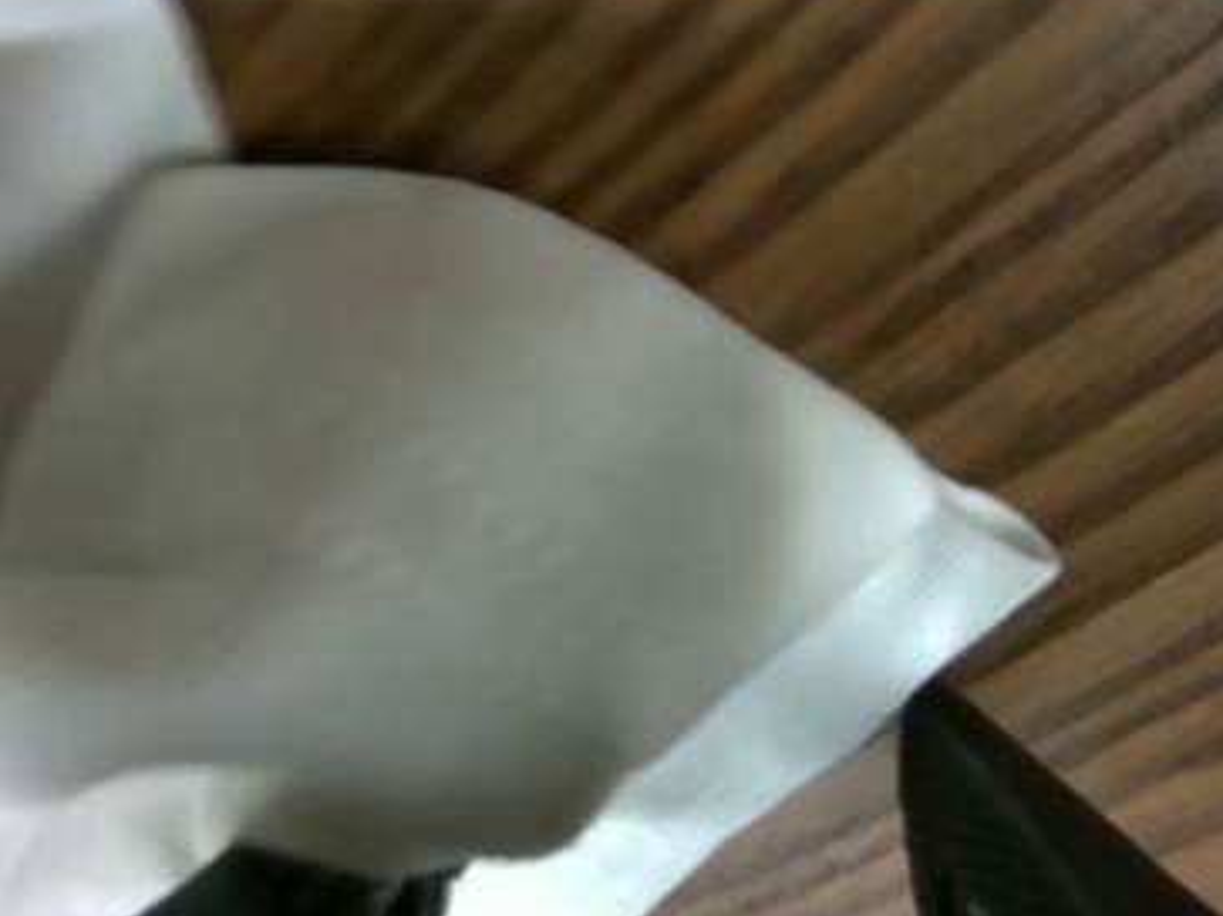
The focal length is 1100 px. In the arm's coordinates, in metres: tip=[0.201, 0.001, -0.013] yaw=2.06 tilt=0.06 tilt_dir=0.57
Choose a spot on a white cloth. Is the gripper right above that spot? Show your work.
White cloth: at (395, 567)
Where the gripper would land: (685, 740)
Gap right in the picture ≈ -0.021 m
Gap up in the picture ≈ 0.025 m
Picture right, in the arm's axes = (cos(yaw), sin(yaw)) = (cos(2.06), sin(2.06)) = (-0.470, 0.883)
Picture up, in the arm's axes = (-sin(yaw), cos(yaw)) = (-0.883, -0.470)
Move = gap right × picture right + gap up × picture up = -0.021 × (-0.470, 0.883) + 0.025 × (-0.883, -0.470) = (-0.012, -0.030) m
Target = tip + move = (0.201, 0.001) + (-0.012, -0.030) = (0.189, -0.029) m
Distance to move = √((-0.012)² + (-0.030)²) = 0.032 m
Lined up (within 0.02 m)? 0.032 ≥ 0.02, so no
